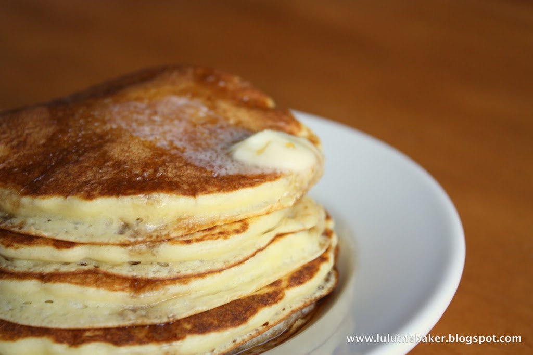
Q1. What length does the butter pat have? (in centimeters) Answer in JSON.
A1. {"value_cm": 2.6}

